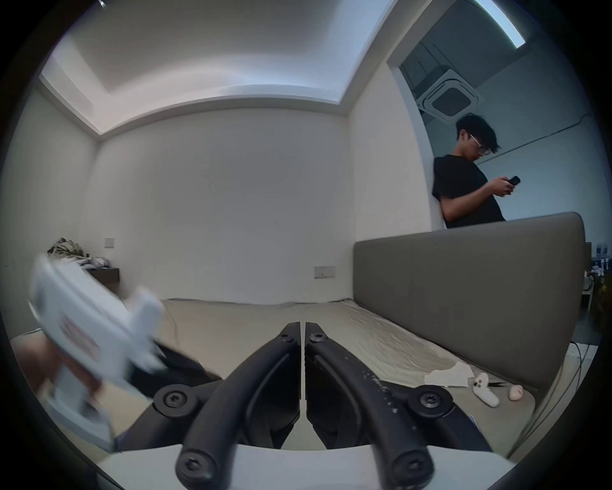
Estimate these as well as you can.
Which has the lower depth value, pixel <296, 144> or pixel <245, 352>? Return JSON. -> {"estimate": "pixel <245, 352>"}
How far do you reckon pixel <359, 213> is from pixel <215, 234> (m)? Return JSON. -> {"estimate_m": 1.21}
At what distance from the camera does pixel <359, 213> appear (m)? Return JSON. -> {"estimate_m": 1.50}
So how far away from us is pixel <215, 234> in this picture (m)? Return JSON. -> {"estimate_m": 1.35}
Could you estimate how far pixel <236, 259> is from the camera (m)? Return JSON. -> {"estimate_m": 1.37}
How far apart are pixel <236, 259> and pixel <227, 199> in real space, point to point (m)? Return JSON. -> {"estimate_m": 0.50}
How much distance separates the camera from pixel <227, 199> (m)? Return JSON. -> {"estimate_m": 1.38}
